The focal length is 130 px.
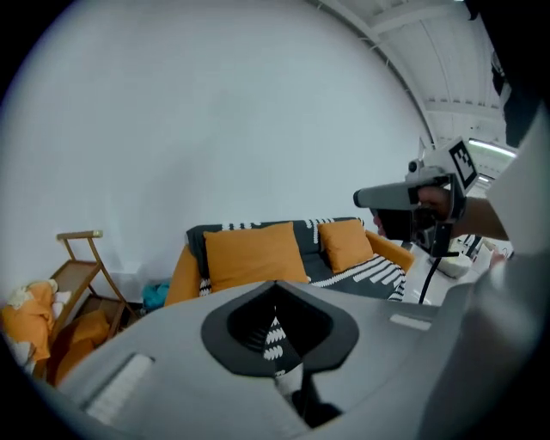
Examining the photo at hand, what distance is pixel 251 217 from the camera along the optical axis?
0.83 m

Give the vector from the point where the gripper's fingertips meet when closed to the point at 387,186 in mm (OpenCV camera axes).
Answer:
(121, -90, 11)

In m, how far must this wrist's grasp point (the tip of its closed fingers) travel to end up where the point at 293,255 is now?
0.64

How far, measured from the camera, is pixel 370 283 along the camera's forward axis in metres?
0.74

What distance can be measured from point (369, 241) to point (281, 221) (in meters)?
1.00

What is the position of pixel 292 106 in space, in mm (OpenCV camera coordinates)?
(113, -740, 694)

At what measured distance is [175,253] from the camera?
709mm

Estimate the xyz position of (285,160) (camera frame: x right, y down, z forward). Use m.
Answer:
(0.067, -0.378, 0.801)

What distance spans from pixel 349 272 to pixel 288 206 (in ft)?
2.17

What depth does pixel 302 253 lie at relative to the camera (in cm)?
95.1

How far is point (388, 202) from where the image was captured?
0.400 ft

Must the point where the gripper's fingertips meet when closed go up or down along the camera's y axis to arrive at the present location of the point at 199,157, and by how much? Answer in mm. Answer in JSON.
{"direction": "up", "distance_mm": 385}

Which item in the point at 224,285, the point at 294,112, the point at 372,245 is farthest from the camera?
the point at 372,245

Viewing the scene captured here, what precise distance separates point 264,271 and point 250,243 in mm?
162

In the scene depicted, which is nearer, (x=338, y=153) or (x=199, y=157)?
(x=199, y=157)

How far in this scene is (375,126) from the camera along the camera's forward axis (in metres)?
1.01

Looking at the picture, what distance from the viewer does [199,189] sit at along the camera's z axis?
66.7cm

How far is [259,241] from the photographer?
690 mm

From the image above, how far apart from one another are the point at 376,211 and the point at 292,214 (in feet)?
2.57

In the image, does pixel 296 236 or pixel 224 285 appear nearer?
pixel 224 285

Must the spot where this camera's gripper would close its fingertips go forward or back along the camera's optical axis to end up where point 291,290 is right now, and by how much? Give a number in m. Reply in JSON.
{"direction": "back", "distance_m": 0.026}

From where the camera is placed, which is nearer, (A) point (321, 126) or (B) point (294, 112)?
(B) point (294, 112)

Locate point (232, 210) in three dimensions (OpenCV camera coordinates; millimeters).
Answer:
(-265, -50, 775)

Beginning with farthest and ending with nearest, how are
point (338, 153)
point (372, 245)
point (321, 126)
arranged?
point (372, 245), point (338, 153), point (321, 126)

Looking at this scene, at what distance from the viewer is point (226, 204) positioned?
0.75 meters

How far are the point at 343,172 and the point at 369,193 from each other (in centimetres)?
105.5

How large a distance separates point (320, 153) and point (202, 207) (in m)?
0.89
